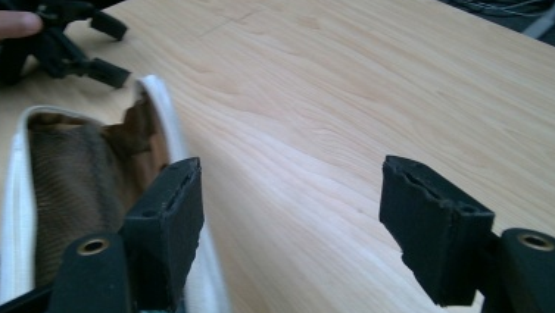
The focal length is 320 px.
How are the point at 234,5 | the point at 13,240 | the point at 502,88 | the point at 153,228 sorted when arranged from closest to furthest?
the point at 153,228 → the point at 13,240 → the point at 502,88 → the point at 234,5

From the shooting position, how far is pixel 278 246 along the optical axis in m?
0.252

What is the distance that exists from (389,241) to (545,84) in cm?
28.7

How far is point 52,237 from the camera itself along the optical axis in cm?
17.8

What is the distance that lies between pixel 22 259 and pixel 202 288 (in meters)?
0.092

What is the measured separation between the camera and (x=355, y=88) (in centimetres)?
36.2

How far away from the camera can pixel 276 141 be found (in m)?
0.315

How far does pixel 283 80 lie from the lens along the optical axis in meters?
0.369

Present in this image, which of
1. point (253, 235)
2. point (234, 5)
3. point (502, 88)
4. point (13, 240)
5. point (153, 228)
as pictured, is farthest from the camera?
point (234, 5)

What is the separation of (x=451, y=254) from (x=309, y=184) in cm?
21.6

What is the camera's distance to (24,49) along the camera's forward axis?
33.0 centimetres

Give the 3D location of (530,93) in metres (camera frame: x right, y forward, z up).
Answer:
(0.282, 0.365, 0.071)

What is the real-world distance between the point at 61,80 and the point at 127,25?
0.122 meters

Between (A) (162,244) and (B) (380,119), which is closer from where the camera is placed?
(A) (162,244)

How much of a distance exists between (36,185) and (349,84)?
30.7 centimetres

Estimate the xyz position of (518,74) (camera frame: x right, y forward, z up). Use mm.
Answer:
(283, 383, 97)

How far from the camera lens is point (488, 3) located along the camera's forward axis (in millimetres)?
1781

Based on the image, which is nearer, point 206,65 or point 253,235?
point 253,235

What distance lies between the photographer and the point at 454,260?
7.1 centimetres

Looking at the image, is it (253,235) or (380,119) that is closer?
(253,235)

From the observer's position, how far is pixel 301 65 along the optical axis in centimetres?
38.5

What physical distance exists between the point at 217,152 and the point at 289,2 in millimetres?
288

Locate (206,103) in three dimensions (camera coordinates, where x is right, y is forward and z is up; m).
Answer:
(-0.077, 0.344, 0.058)
